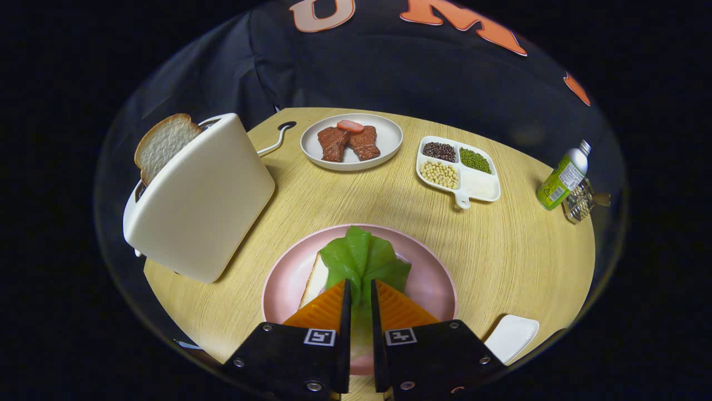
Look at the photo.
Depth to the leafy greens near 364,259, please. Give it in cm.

15 cm

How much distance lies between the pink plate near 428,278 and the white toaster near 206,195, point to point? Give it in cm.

26 cm

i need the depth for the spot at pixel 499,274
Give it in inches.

7 in

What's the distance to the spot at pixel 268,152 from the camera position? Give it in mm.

362 mm

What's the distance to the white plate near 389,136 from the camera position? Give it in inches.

14 in

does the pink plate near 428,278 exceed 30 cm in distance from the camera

no

